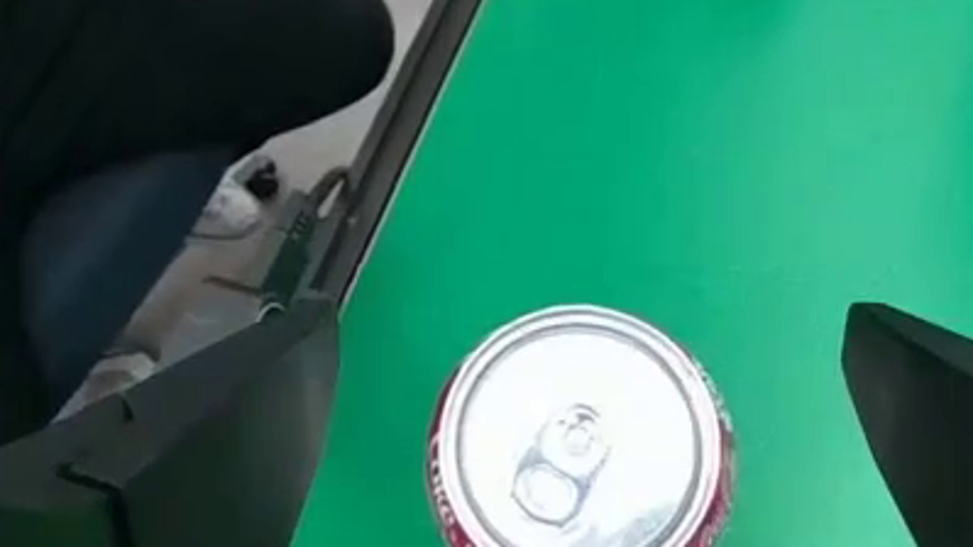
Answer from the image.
Distance from the end of the fingers to the can at (x=580, y=448), please. Answer: 46 mm
